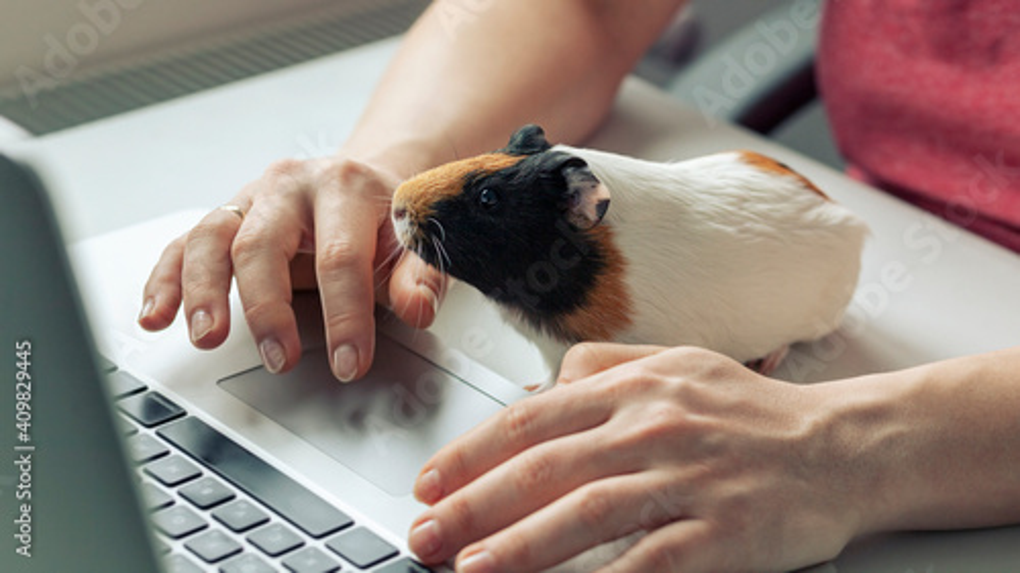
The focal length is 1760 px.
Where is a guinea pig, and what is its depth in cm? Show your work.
Position in the image: (641, 247)
Endpoints: (392, 211), (857, 276)
Size in pixels = √((857 − 392)² + (276 − 211)²) = 470 px
Real size ≈ 19.2 cm
Depth = focal length × real size ÷ size in pixels = 1760 × 19.2 ÷ 470 = 71.9 cm
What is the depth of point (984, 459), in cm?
68.0
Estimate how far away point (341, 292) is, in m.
0.752
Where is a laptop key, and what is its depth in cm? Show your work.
Position in the image: (256, 478)
Endpoints: (168, 425), (339, 529)
Size in pixels = √((339 − 168)² + (529 − 425)²) = 200 px
Real size ≈ 7.7 cm
Depth = focal length × real size ÷ size in pixels = 1760 × 7.7 ÷ 200 = 67.8 cm
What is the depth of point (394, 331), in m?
0.782
